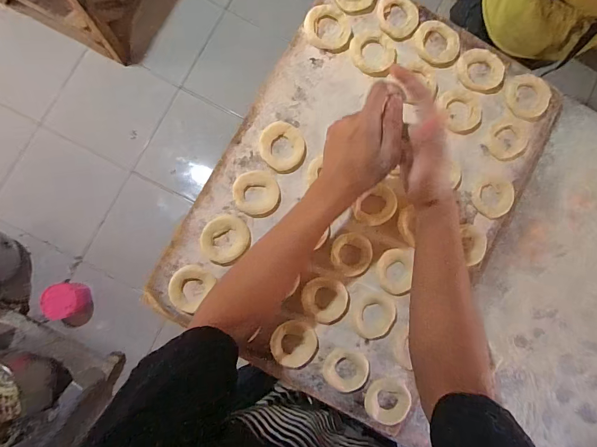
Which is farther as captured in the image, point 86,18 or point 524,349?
point 86,18

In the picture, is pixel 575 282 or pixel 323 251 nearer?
pixel 323 251

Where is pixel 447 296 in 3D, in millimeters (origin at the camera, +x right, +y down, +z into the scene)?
(172, 84, 410)

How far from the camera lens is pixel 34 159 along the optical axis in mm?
1372

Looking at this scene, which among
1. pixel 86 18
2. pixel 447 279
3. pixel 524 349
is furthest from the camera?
pixel 86 18

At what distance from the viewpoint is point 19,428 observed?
3.525 ft

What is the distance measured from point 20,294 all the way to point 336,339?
1.310 m

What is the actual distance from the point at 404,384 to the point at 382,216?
0.254m

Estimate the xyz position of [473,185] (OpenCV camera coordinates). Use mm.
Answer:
(274, -60, 559)

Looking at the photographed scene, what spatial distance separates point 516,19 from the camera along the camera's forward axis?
27.60 inches

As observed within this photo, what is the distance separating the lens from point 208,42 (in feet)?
5.016

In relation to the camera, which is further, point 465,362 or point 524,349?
point 524,349

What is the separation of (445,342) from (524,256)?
286 millimetres

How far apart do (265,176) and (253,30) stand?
129.9 cm

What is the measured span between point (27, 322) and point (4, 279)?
0.680 ft

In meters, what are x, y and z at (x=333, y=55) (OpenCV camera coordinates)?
(0.054, -0.261, 0.550)

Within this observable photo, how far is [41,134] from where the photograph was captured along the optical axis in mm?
1408

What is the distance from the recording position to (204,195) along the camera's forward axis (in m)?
0.519

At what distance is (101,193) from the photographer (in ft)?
4.667

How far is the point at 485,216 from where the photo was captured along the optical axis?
21.88 inches

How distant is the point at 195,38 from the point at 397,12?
1.206 meters

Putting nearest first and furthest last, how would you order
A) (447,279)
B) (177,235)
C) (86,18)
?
(447,279) < (177,235) < (86,18)

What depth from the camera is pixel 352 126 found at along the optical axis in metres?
0.383
